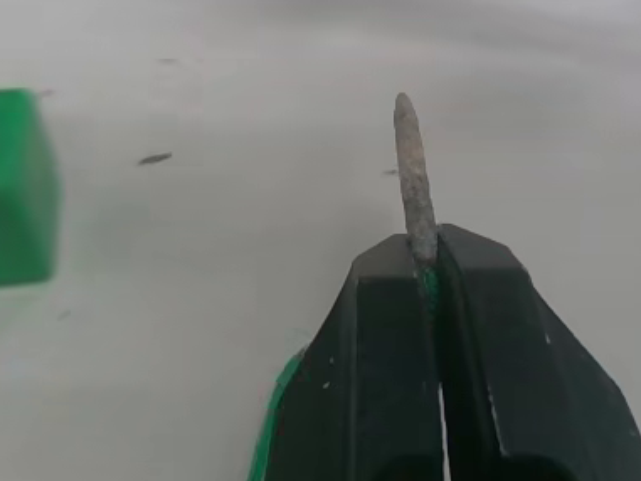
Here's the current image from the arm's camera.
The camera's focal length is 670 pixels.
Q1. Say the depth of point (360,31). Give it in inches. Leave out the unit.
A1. 8.2

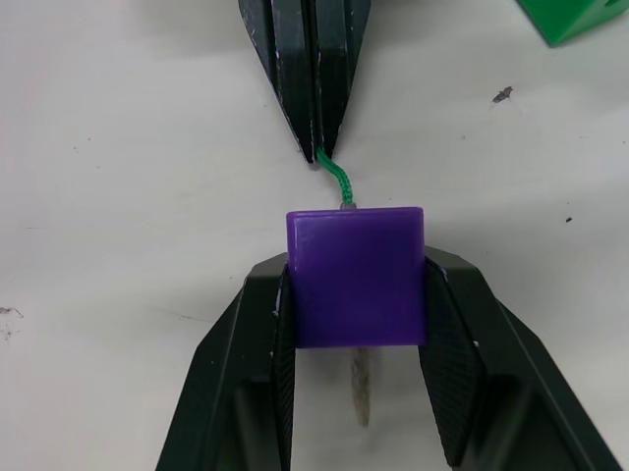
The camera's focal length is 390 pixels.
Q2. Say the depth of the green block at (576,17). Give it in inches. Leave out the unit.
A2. 4.2

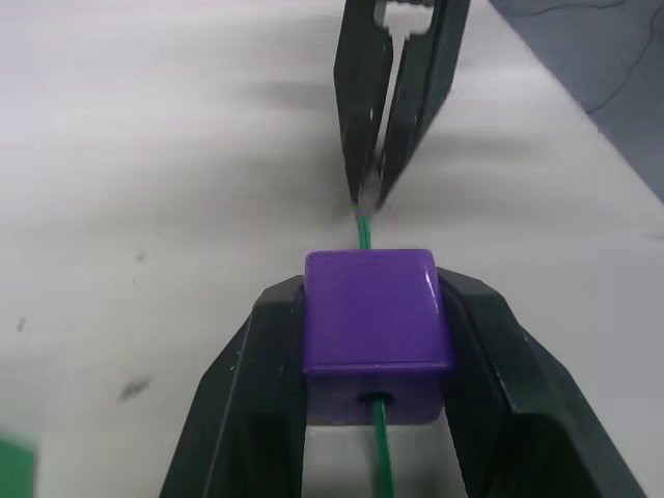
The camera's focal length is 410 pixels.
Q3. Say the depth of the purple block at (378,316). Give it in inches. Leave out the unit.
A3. 3.1

